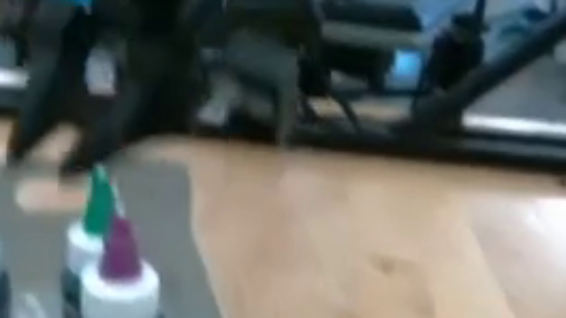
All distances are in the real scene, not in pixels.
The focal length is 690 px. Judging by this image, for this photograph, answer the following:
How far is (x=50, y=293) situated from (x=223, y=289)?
0.348ft

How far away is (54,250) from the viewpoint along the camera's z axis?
0.382m

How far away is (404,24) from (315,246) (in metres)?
0.513

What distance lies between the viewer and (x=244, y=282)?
0.436m

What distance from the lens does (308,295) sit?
42.8 cm

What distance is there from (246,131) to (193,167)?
0.305 feet

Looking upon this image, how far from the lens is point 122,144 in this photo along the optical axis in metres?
0.319

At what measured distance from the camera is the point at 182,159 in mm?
626

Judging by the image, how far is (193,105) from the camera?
0.336 metres

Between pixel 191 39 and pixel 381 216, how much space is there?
27.8 centimetres

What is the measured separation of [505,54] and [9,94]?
48.2cm

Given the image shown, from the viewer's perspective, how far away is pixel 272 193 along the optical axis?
0.579m

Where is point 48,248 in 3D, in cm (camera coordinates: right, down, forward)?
(-13.5, 5.1, 38.0)

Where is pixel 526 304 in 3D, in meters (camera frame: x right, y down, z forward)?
(0.149, 0.092, 0.454)

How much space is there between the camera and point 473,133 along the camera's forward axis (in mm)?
738

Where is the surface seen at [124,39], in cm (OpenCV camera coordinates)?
(-7.6, -5.7, 33.0)

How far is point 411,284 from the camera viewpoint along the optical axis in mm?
459
